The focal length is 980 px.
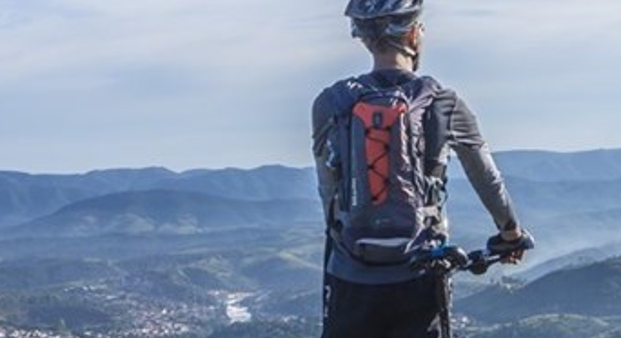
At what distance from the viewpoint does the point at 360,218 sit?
4443 millimetres

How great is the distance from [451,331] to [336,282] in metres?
0.58

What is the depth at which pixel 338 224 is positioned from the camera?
4.60 m

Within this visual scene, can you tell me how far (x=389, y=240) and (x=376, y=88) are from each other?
2.40 ft

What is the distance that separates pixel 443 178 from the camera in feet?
15.1

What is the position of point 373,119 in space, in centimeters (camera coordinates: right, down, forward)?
(29, -23, 446)

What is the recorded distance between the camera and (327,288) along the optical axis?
4.65 metres

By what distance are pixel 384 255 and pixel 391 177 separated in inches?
14.2

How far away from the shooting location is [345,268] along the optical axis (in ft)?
14.9

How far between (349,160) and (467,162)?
560 mm

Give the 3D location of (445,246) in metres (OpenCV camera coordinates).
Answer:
(0.62, 0.35, 4.46)

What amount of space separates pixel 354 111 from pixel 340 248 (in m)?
0.64

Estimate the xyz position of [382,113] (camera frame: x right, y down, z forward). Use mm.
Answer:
(330, -250, 4453)

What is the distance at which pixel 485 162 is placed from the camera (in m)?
4.61

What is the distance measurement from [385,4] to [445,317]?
1.48 meters

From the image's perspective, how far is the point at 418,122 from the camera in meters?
4.49

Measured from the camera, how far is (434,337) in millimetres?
4470

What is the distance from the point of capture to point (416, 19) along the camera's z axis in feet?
15.4
